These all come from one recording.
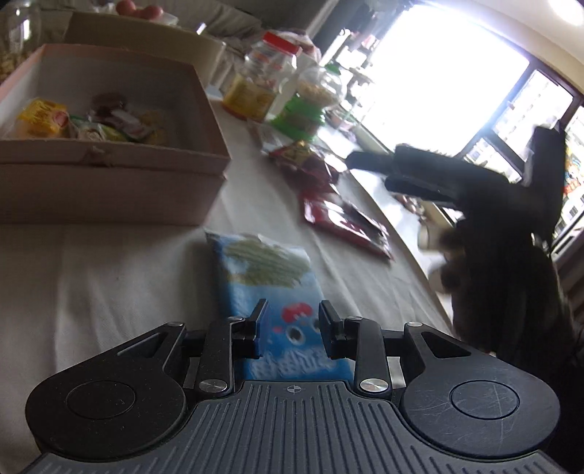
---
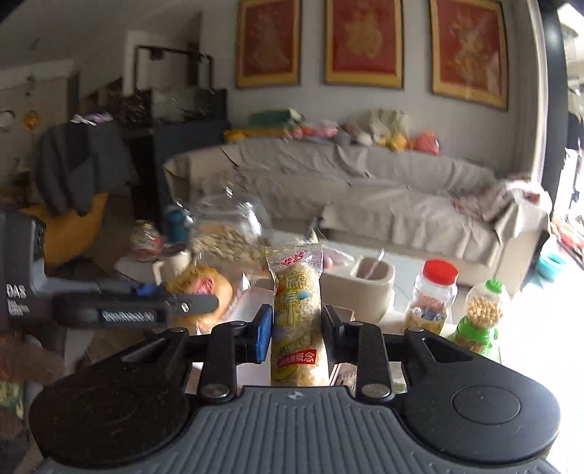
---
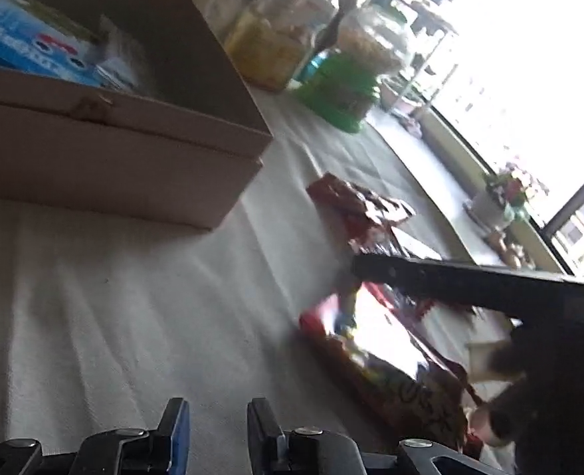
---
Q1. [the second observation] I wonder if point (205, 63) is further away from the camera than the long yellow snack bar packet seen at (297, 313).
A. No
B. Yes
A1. B. Yes

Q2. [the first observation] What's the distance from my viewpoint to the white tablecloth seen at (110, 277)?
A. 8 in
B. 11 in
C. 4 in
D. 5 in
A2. D. 5 in

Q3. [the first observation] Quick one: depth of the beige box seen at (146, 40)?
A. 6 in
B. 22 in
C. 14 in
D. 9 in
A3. D. 9 in

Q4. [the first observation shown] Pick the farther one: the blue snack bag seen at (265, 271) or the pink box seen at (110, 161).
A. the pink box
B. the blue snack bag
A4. B. the blue snack bag

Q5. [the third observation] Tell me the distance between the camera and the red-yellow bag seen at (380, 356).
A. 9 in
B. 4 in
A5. A. 9 in

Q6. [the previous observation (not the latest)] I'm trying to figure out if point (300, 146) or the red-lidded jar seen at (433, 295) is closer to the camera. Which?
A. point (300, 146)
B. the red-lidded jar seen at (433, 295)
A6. B. the red-lidded jar seen at (433, 295)

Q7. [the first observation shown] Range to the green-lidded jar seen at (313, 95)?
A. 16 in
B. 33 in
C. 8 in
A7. A. 16 in

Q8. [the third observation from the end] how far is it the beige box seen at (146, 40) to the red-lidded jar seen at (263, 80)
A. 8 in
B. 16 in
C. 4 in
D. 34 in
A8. A. 8 in

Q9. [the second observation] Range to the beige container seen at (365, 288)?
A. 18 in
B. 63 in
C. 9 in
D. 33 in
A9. A. 18 in

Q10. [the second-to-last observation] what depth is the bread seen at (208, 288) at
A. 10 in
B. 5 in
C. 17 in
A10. A. 10 in

